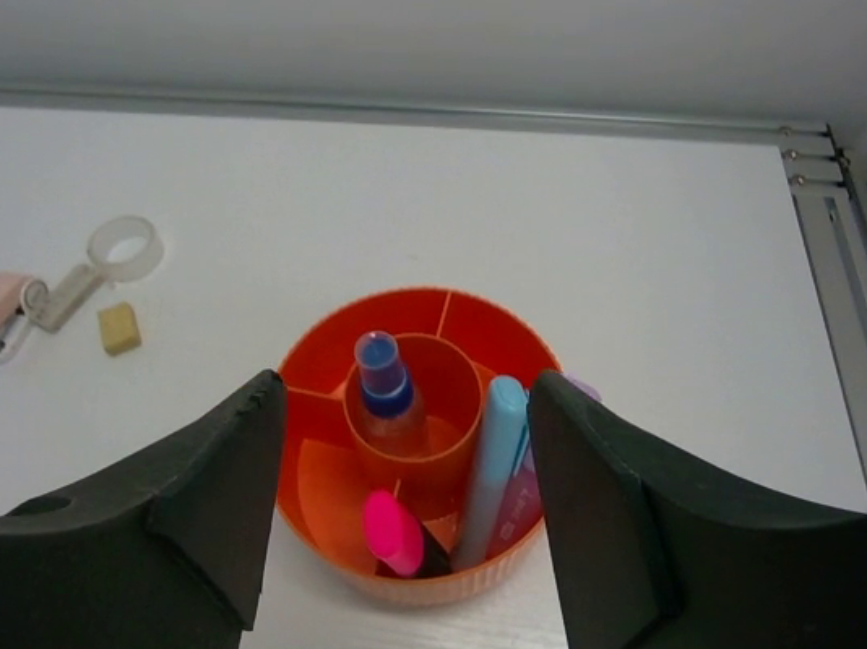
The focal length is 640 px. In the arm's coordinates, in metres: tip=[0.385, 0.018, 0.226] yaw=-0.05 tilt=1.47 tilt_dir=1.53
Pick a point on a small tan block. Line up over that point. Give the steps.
Small tan block: at (120, 335)
Going straight down, the gripper lands at: (431, 535)
Offset right in the picture ≈ -0.212 m
Offset up in the picture ≈ 0.161 m
Picture right, in the arm's axes = (cos(yaw), sin(yaw)) = (cos(-0.05), sin(-0.05)) = (0.999, -0.050)
Picture up, in the arm's axes = (-sin(yaw), cos(yaw)) = (0.050, 0.999)
Move = offset right × picture right + offset up × picture up = -0.212 × (0.999, -0.050) + 0.161 × (0.050, 0.999) = (-0.204, 0.171) m
Goal = tip + move = (0.385, 0.018) + (-0.204, 0.171) = (0.181, 0.189) m
Length of the move = √((-0.204)² + 0.171²) = 0.266 m
Already lined up (within 0.02 m)? 0.266 ≥ 0.02, so no
